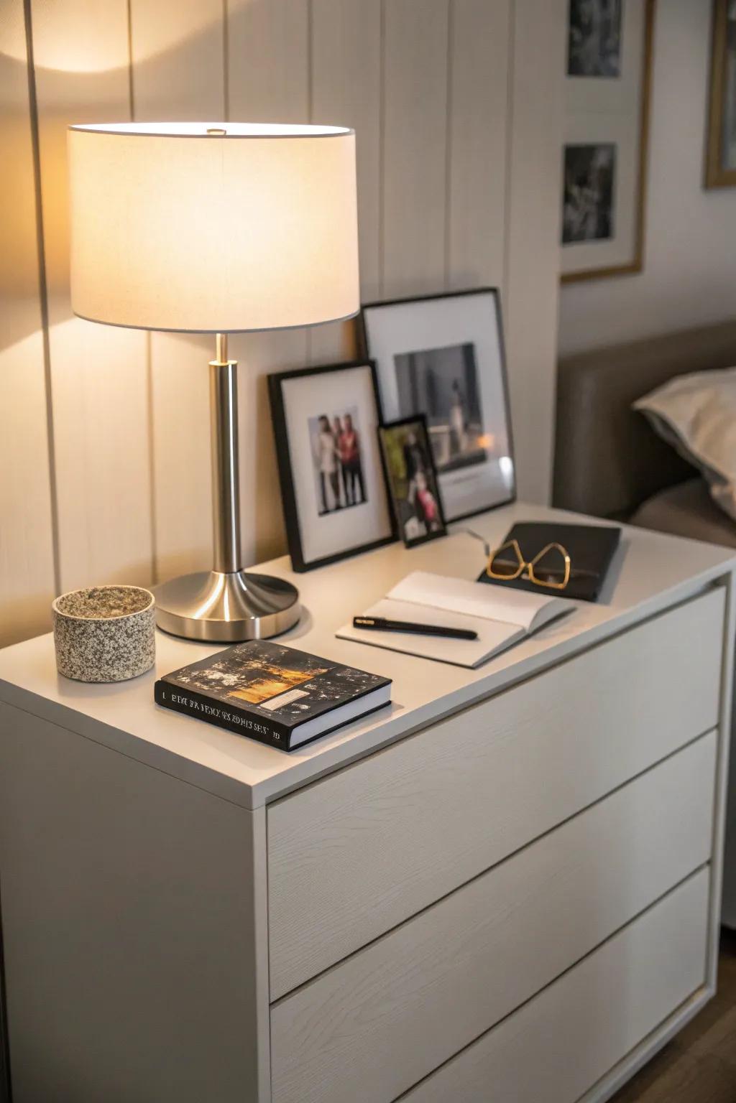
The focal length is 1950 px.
How wide should I open the fingers to get around the table lamp? Round it. Tell me briefly. Probably around 0.3 m.
What would the black hardcover book @ [272, 693] measure tip to tip? Round it. Tell me briefly. around 0.2 m
Give an estimate of the overall length of the table lamp. Round it. Tell me briefly. Probably 0.5 m.
